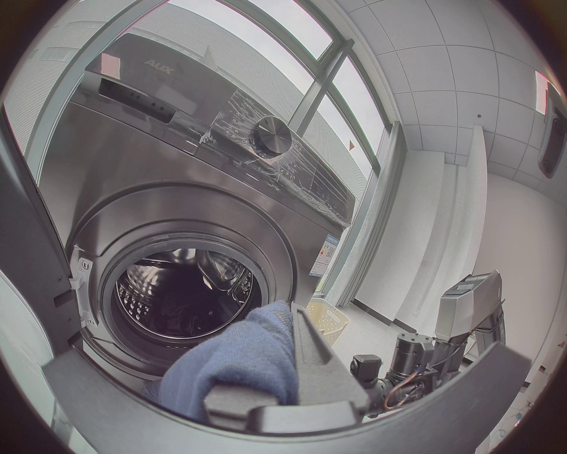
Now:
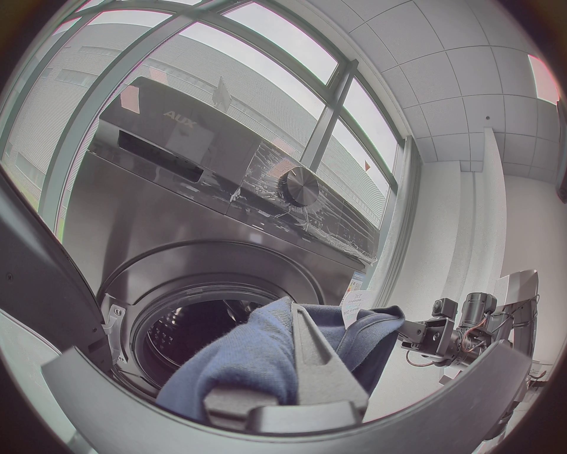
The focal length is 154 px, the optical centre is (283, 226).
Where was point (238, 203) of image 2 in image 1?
[208, 146]
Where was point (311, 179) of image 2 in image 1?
[283, 128]
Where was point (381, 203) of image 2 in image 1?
[362, 185]
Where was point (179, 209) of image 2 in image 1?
[149, 150]
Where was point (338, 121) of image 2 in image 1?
[326, 96]
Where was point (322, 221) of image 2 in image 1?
[295, 174]
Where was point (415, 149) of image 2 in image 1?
[401, 135]
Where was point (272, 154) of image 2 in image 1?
[246, 103]
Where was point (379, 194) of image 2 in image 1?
[360, 176]
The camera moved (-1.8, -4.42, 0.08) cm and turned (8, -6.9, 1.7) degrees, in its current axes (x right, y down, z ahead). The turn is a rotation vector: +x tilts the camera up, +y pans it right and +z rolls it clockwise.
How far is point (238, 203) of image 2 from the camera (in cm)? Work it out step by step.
Match in image 1: (208, 146)
Lens distortion: too large to triangulate
Estimated depth ≈ 18.8 cm
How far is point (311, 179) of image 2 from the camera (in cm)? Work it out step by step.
Match in image 1: (283, 128)
Lens distortion: too large to triangulate
Estimated depth ≈ 22.5 cm
